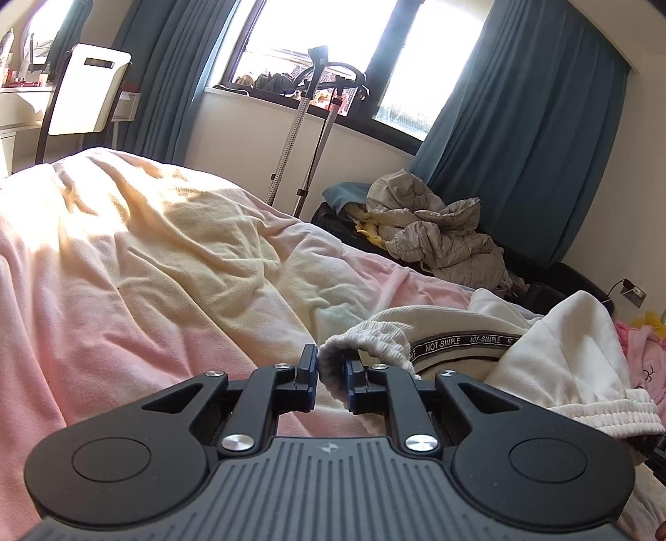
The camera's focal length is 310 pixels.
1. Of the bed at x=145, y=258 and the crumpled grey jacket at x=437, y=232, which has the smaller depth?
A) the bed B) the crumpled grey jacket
A
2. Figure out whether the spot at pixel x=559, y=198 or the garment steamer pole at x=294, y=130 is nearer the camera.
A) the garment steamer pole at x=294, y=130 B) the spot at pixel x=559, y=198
A
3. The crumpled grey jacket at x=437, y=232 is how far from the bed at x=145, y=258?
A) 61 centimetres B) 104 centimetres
B
